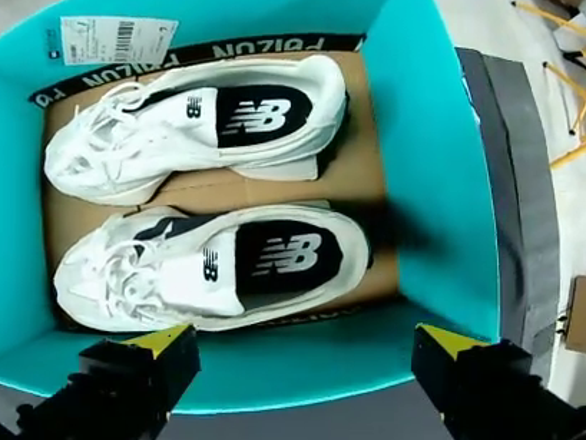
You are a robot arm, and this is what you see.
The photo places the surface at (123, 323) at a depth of 0.20 metres.
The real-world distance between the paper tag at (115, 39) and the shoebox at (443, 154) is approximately 0.29 metres.
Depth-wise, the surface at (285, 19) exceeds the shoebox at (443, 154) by 0.05 metres.
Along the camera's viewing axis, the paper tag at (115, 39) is 0.20 metres out.
